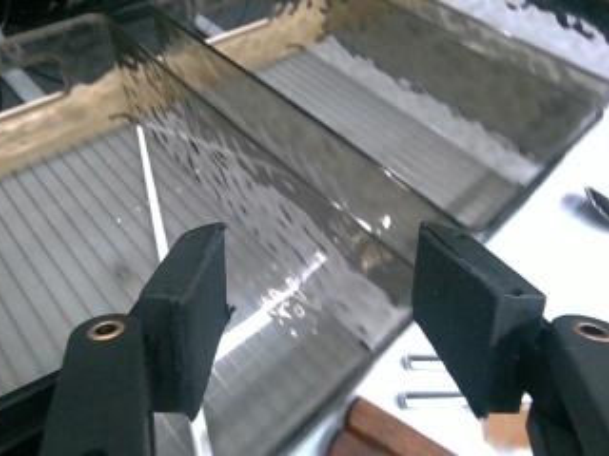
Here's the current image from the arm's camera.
Which is nearest the camera out of the spot at pixel (143, 187) and the spot at pixel (330, 289)? Use a full sentence.
Between the spot at pixel (330, 289) and the spot at pixel (143, 187), the nearer to the camera turns out to be the spot at pixel (330, 289).
Which is nearest the camera out of the spot at pixel (301, 365) and the spot at pixel (16, 173)? Use a full sentence.
Between the spot at pixel (16, 173) and the spot at pixel (301, 365), the nearer to the camera turns out to be the spot at pixel (301, 365).
Which is nearest the camera out of the spot at pixel (486, 308) and the spot at pixel (122, 128)? Use a full sentence.
Between the spot at pixel (122, 128) and the spot at pixel (486, 308), the nearer to the camera turns out to be the spot at pixel (486, 308).
Estimate the camera's range to the thin white stick at (151, 194). Tell me briefly.
The thin white stick at (151, 194) sits 0.258m from the camera.
The spot at pixel (176, 200) is how far from the camera? Use a full sentence.
The distance between the lens and the spot at pixel (176, 200) is 0.262m.
Please compute the straight-line distance between the thin white stick at (151, 194) and the spot at pixel (122, 128). Use a full sentence.
Going straight from the thin white stick at (151, 194) to the spot at pixel (122, 128) covers 0.075m.
